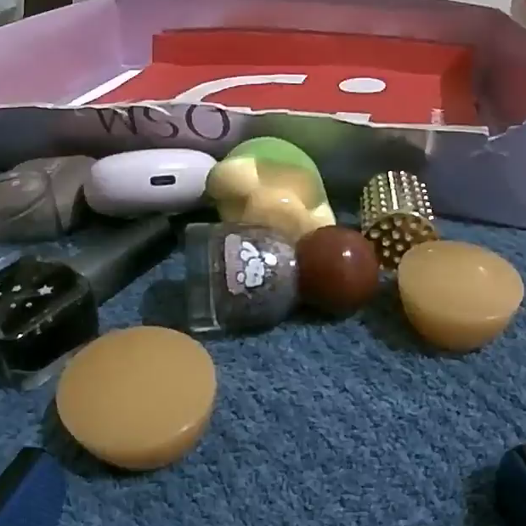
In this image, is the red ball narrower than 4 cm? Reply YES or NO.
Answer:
YES
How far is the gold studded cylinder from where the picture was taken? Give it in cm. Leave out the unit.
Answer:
16.2
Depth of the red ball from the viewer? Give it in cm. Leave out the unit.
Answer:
14.6
